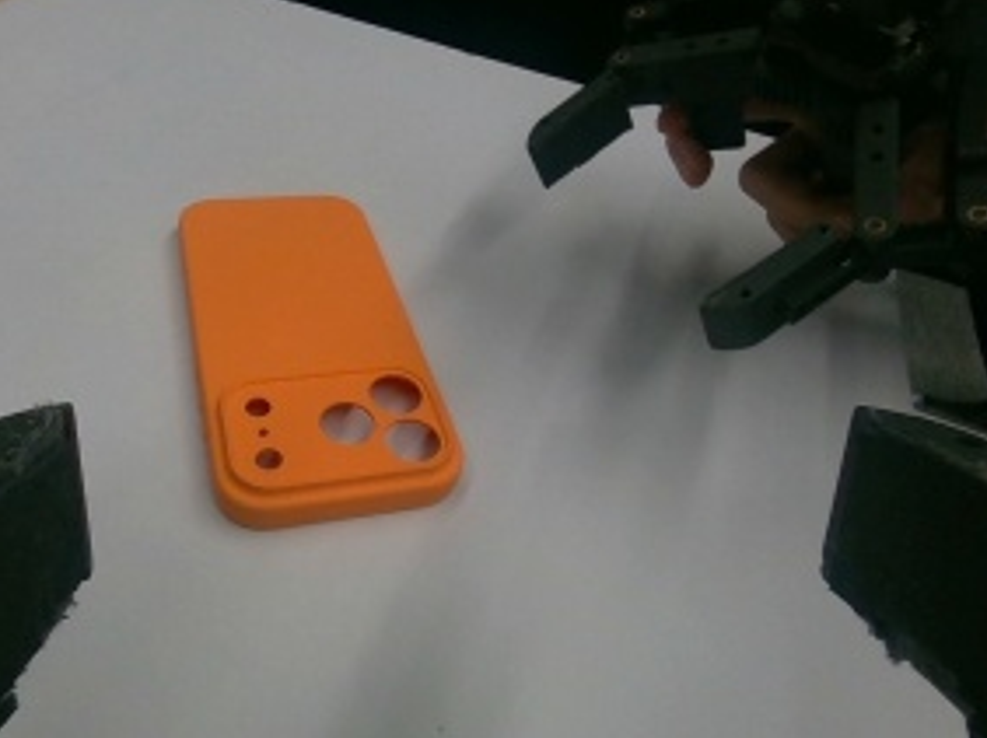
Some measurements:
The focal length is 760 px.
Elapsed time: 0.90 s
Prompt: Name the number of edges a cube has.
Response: A cube has 12 edges.

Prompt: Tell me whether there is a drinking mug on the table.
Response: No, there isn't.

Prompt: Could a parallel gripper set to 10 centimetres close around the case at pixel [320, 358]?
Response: yep

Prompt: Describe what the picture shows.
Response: An orange phone case with camera cutouts lies on a white surface, with dark gripper jaws at the edges and another dark gripper and a hand at the upper right.

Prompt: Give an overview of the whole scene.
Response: A pale tabletop holds an orange phone case lying with its camera cutouts facing up. Dark gripper jaws come in from the left and right edges, and another dark mechanical gripper reaches in at the upper right with part of a person's hand behind it. Soft shadows fall across the table, and the area beyond it is dark.

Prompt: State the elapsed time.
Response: 0.90 s

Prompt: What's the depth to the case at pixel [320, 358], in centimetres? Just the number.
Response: 25.1

